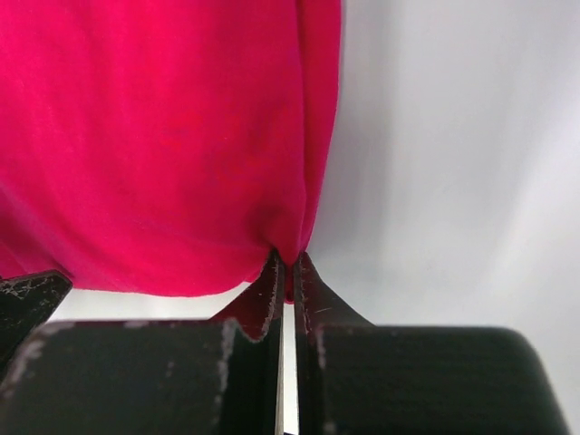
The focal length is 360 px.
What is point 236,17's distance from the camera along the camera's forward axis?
110 millimetres

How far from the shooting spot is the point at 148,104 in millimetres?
128

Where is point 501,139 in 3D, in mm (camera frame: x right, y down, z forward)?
(69, -27, 117)

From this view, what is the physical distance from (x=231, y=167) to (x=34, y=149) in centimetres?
9.3

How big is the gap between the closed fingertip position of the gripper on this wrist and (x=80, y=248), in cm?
10.3

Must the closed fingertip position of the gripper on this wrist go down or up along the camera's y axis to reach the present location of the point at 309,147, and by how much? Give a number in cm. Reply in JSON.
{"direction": "up", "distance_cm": 4.3}

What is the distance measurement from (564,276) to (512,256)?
0.061ft

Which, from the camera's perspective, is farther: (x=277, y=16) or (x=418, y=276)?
(x=418, y=276)

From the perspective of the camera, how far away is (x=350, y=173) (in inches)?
5.30

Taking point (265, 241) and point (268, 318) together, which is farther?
point (265, 241)

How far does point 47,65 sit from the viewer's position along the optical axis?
13.4cm

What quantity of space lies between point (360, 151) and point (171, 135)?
7.0 centimetres

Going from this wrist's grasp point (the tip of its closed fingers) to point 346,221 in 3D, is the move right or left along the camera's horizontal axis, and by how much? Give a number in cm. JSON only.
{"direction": "right", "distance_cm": 2.2}

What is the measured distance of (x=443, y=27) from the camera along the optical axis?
111 millimetres

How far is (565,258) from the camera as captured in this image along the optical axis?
0.123 meters

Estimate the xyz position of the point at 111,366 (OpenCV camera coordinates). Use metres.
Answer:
(-0.017, 0.013, 0.032)

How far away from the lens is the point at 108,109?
5.28 inches

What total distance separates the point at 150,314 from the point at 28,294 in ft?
0.184

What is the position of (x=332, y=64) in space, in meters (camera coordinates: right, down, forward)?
(0.012, -0.050, 0.114)

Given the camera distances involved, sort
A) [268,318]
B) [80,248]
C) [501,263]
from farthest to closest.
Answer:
[80,248] → [501,263] → [268,318]

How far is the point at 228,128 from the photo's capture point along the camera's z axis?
0.125m

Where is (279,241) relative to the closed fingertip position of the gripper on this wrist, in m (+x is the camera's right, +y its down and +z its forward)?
(-0.004, -0.009, -0.012)

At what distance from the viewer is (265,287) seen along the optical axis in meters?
0.102

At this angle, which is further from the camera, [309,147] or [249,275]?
[249,275]

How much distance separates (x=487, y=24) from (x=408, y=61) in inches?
0.96

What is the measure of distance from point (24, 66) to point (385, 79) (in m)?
0.138

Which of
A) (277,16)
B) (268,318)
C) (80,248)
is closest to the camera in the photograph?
(268,318)
